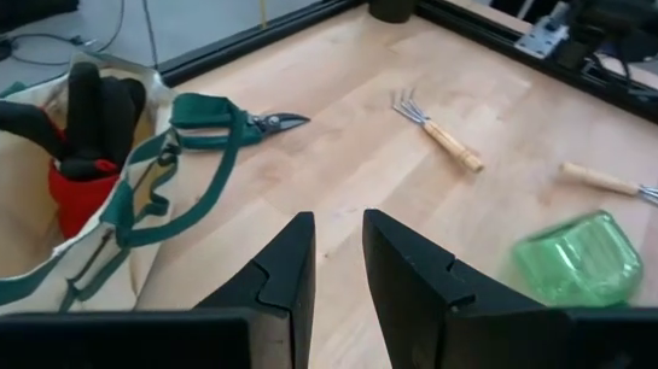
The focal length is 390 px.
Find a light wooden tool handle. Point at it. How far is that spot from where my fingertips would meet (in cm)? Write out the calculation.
Where the fingertips would meet: at (335, 224), depth ~ 11.0 cm
Light wooden tool handle: at (581, 174), depth ~ 47.1 cm
Forward = object depth - fingertip depth = 47.1 - 11.0 = 36.1 cm
Right of the fingertips ~ 33.3 cm
Down from the fingertips ~ 0.3 cm
Straight-line distance = sqrt(forward**2 + right**2 + down**2) = sqrt(36.1**2 + 33.3**2 + 0.3**2) = 49.1 cm
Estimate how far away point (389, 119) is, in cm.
52.4
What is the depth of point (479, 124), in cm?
54.2
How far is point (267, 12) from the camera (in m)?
2.611
